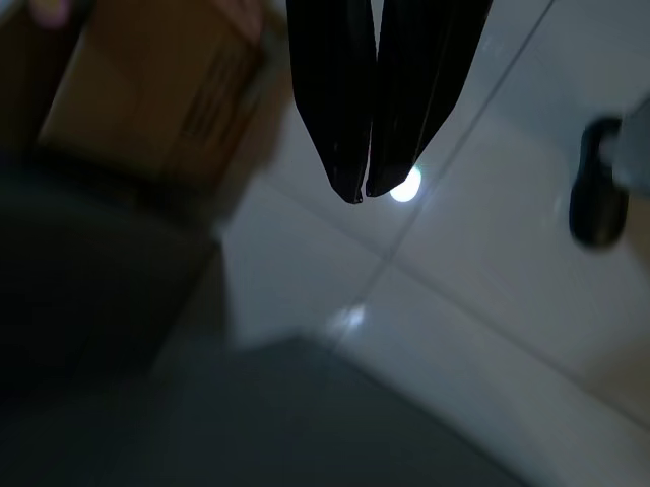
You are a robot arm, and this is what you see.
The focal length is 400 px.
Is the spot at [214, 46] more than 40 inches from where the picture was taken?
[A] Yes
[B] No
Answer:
B
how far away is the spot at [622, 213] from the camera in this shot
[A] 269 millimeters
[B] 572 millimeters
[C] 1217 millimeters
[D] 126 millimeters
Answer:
B
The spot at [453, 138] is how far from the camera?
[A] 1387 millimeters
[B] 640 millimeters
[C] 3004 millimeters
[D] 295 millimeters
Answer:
B
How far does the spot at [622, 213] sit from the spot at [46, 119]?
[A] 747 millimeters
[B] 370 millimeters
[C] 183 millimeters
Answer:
A
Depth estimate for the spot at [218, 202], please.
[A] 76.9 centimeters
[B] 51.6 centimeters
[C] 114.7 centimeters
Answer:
A
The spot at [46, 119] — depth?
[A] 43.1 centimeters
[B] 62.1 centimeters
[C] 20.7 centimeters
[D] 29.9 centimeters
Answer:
A
